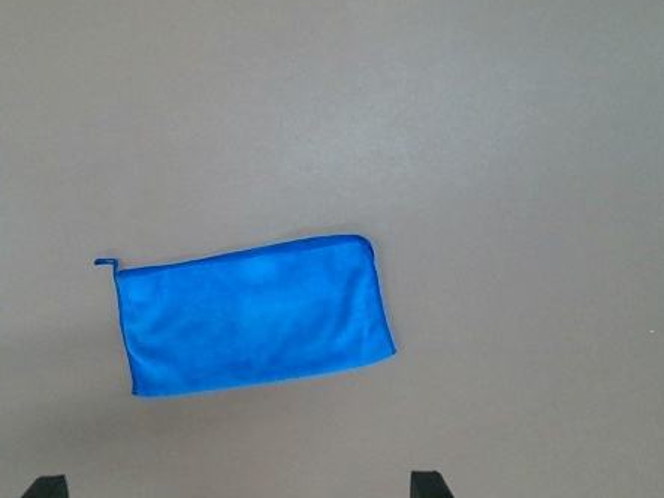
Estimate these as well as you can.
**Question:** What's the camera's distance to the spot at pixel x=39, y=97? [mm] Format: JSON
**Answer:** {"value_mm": 612}

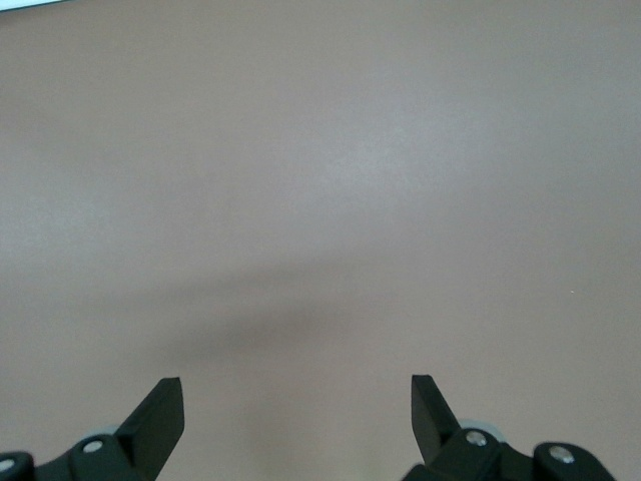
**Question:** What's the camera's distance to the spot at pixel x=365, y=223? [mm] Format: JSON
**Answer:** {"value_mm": 633}

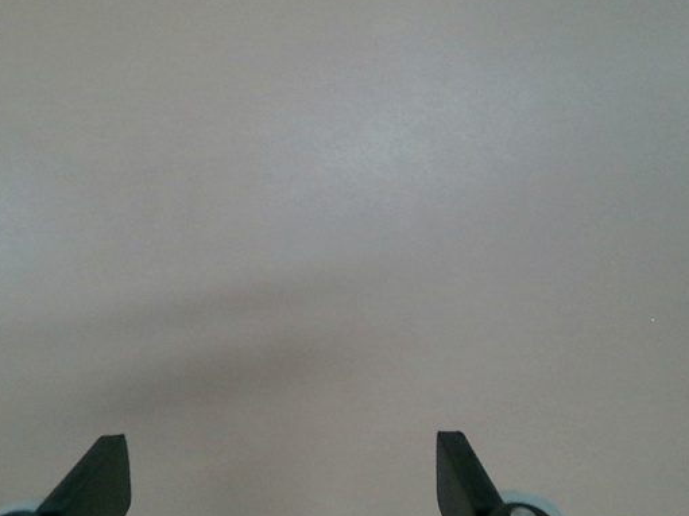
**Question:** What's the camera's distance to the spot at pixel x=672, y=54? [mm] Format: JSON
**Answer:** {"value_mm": 616}

